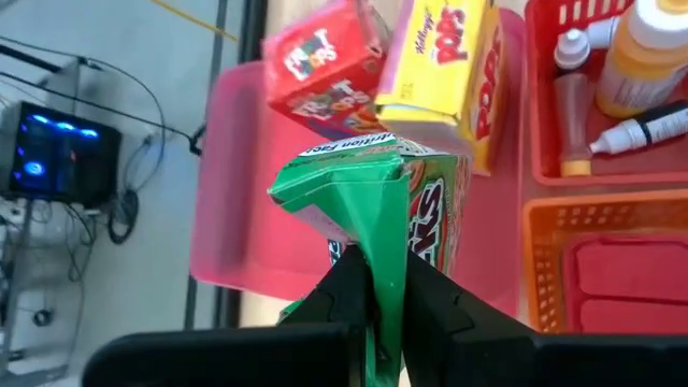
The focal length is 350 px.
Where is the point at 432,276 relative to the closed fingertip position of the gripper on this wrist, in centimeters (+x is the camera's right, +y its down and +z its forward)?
(1.0, 0.0, -2.7)

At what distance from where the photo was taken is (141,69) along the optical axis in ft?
6.760

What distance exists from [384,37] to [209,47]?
1.875 m

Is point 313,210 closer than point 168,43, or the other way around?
point 313,210

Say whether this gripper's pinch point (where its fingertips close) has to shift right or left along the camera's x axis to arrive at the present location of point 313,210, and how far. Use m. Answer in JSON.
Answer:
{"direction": "left", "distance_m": 0.019}

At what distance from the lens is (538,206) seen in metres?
0.175

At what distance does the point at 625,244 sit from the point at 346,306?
0.132 metres

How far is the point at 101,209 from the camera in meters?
2.005

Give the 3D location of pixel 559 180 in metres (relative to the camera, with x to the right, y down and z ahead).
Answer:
(0.107, -0.009, 0.173)

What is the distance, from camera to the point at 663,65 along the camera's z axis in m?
0.150

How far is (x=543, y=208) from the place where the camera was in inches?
6.90

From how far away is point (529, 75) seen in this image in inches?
7.39

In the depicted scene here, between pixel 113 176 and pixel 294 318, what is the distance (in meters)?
2.379

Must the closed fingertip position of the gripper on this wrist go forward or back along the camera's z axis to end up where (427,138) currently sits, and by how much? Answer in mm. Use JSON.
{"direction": "forward", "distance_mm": 53}

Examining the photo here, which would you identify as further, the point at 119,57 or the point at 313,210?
the point at 119,57

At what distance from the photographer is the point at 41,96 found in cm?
237.8

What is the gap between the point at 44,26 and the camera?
2885mm

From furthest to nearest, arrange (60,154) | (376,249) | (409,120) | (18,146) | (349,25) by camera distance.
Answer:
(60,154) → (18,146) → (349,25) → (409,120) → (376,249)

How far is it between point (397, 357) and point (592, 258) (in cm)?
11.0

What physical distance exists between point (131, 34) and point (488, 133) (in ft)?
8.698

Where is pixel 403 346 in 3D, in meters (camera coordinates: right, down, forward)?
(0.014, 0.037, 0.087)

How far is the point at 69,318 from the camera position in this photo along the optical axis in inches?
79.00

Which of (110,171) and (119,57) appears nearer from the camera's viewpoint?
(110,171)

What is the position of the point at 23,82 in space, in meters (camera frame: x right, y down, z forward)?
(-2.314, -0.821, 2.465)

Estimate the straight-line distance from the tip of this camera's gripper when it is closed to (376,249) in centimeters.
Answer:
3.8

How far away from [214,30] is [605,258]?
2005mm

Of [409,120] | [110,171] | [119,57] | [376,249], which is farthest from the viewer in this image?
[119,57]
